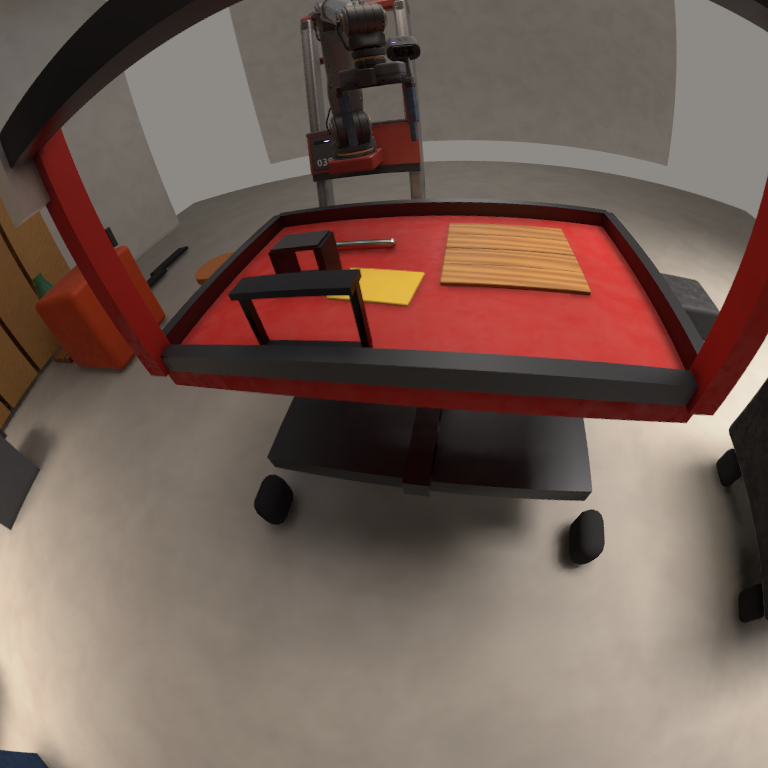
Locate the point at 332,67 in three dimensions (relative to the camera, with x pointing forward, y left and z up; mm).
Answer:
(728, 155, 952)

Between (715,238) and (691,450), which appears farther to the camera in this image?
(715,238)

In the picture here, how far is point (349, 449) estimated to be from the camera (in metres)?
0.922

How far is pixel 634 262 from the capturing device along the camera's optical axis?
56.4 centimetres

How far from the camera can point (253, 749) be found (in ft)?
1.920

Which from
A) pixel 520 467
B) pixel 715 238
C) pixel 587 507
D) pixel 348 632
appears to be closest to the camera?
pixel 520 467

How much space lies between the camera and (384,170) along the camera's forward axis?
1111 mm

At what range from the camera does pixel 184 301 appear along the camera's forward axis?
244.0 centimetres

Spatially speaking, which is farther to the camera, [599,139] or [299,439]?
[599,139]

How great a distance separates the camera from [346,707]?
697 millimetres

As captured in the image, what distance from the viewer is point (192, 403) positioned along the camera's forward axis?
1.629m

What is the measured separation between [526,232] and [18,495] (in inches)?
116.28

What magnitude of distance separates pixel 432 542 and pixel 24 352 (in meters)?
3.953

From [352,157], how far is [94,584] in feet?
6.669

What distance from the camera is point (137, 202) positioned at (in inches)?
137.30

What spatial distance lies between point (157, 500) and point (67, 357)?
2239 mm

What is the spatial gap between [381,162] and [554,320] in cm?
96.3

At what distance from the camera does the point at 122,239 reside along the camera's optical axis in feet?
11.181

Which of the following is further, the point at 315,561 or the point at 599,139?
the point at 599,139

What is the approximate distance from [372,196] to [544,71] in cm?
477.1

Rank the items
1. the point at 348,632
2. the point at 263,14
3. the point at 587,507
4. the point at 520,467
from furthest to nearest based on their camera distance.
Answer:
the point at 263,14 > the point at 587,507 > the point at 348,632 > the point at 520,467

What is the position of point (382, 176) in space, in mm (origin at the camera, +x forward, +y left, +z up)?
(3932, 19, 2679)

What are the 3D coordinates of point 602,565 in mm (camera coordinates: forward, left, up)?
(860, -707, -587)
